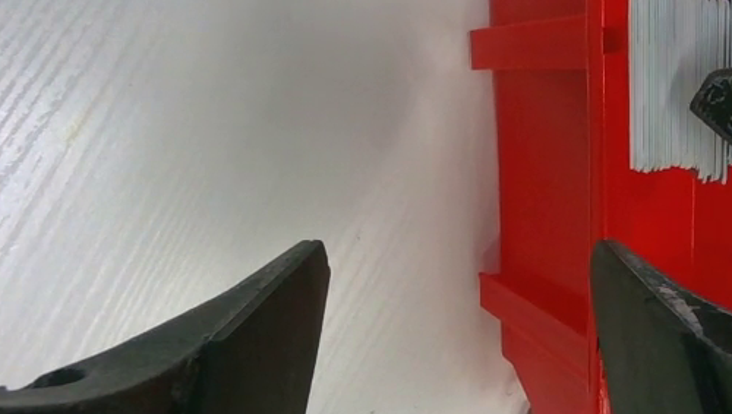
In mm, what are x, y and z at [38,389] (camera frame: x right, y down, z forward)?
(-35, 20, 77)

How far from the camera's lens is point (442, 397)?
24.7 cm

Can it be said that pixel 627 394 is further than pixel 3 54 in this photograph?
No

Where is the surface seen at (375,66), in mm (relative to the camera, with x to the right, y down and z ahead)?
(4, -48, 216)

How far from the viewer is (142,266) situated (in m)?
0.208

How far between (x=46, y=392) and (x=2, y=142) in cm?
14.2

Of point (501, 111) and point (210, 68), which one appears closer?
point (210, 68)

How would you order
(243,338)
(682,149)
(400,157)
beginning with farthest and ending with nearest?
1. (400,157)
2. (682,149)
3. (243,338)

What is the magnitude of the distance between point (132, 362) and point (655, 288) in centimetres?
7.9

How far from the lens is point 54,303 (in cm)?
20.3

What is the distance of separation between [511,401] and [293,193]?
0.411 feet

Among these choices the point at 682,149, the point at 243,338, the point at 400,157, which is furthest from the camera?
the point at 400,157

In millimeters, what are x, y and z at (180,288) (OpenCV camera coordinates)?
(-57, 25, 212)

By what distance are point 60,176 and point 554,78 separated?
0.483ft

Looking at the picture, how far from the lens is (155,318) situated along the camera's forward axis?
8.34 inches

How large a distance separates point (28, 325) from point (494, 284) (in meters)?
0.147

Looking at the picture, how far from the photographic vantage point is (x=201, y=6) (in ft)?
0.649

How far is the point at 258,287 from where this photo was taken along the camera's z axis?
0.115 metres

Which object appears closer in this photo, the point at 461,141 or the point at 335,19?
the point at 335,19

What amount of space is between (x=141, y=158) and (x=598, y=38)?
13.8cm

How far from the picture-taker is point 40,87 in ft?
0.627

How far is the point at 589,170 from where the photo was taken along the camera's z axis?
0.533ft

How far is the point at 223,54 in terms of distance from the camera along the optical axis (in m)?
0.202
